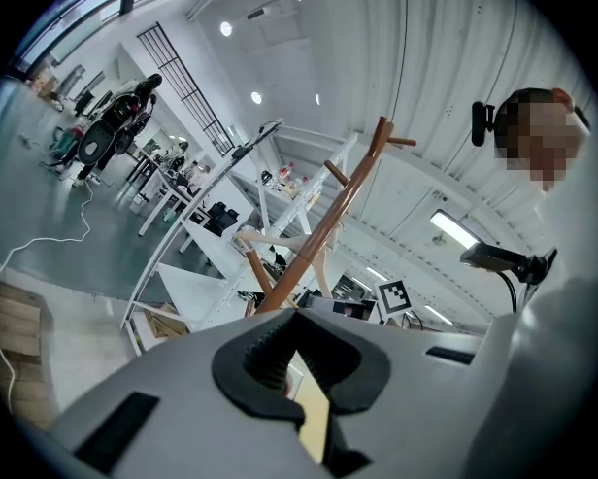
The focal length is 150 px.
Input: Estimate how far from the lens the rack located at (315, 236) is.
1: 17 cm
2: 27 cm
Output: 2: 27 cm
Input: How much distance separates the camera from the spot at (305, 176)?
1: 117 cm
2: 55 cm
3: 250 cm
Output: 1: 117 cm
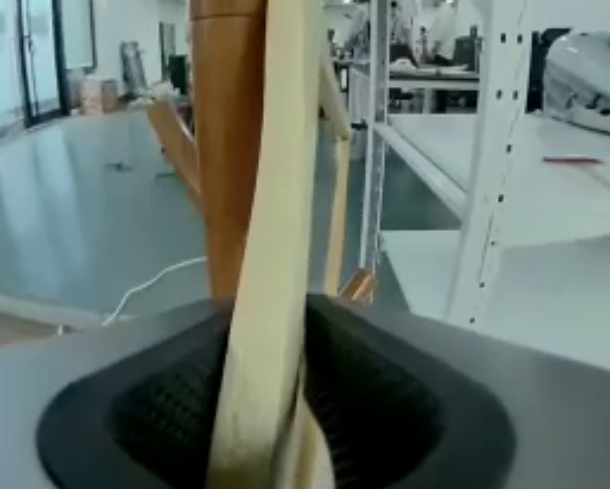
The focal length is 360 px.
Input: Estimate how far from the lens the spot at (150, 352) is.
1: 16 cm
2: 8 cm
Output: 2: 8 cm
Input: How much distance separates the camera from the spot at (316, 319)?
1: 10 cm
2: 22 cm
3: 49 cm
Output: 1: 10 cm
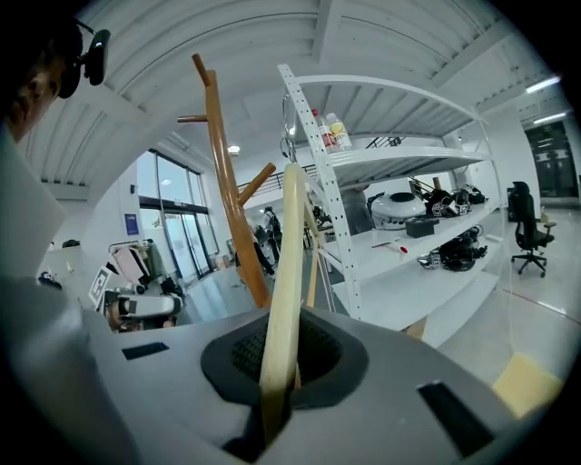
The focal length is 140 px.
Input: Estimate how far from the lens the rack located at (228, 183) is.
1: 5 cm
2: 11 cm
3: 3 cm
4: 21 cm
Output: 4: 21 cm
Input: How much distance separates the camera from the spot at (369, 128)?
1: 48 cm
2: 87 cm
Output: 2: 87 cm
